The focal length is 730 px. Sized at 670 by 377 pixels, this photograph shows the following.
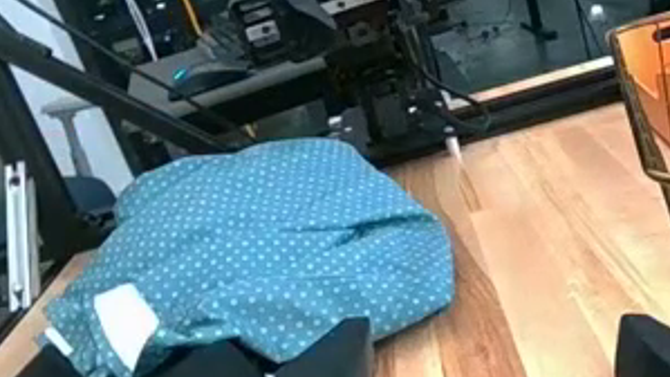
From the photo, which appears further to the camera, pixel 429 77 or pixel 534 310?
pixel 429 77

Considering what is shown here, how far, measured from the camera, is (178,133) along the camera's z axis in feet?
2.505

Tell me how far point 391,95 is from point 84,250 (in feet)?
1.212

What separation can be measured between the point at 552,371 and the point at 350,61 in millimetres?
430

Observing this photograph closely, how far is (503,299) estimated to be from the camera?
17.93 inches

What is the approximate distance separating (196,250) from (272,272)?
0.223 feet

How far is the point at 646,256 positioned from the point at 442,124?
1.105ft

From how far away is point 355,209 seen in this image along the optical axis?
1.774 ft

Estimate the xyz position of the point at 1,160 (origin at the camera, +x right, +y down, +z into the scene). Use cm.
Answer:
(-32.6, -2.7, 77.2)

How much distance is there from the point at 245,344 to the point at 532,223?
24.9 cm

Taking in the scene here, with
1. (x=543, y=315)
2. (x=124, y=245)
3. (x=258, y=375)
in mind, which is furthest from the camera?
(x=124, y=245)

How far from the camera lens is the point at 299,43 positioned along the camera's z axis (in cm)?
56.8

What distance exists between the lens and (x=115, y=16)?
3593 mm

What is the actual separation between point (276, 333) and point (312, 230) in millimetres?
110

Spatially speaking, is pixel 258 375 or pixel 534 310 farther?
pixel 534 310

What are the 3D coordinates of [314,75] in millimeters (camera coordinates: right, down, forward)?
(-26, -171, 1129)

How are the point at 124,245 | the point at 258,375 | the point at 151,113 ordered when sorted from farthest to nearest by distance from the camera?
the point at 151,113 → the point at 124,245 → the point at 258,375

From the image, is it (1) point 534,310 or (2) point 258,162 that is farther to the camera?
(2) point 258,162

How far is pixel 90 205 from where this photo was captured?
87.2cm

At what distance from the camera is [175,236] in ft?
1.743

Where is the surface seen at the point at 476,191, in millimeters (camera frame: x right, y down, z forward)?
(125, 3, 631)

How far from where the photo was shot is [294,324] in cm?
42.9

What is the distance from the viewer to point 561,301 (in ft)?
1.421
